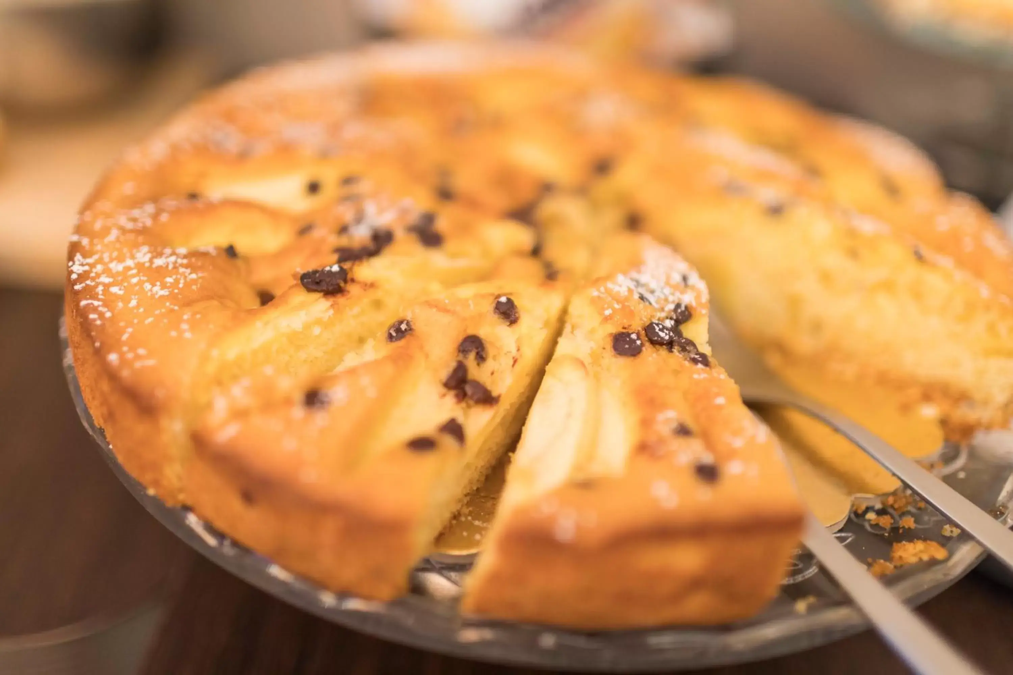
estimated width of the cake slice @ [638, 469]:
9.0 centimetres.
